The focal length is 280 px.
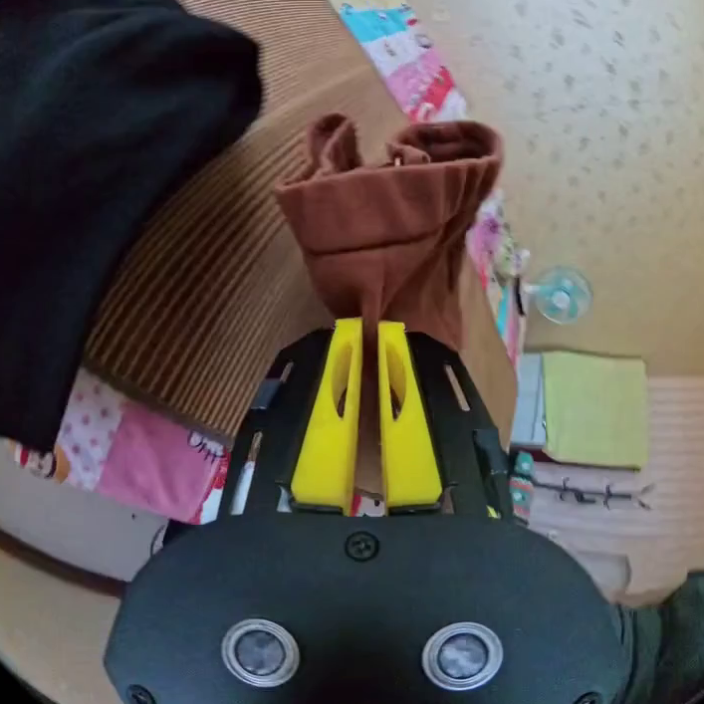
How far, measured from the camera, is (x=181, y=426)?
23.4cm

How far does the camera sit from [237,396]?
260 millimetres

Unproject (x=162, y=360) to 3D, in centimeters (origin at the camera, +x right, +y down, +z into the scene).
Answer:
(-16.3, 1.0, 21.3)

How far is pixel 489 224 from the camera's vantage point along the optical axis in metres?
0.957

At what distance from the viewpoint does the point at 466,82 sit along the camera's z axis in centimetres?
76.6

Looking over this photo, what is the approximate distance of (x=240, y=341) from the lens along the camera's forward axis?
265 mm

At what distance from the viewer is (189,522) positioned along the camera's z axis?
0.238 m

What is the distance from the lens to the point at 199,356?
0.238 meters

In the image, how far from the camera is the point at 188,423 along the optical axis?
235 mm

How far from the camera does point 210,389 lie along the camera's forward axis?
245 millimetres
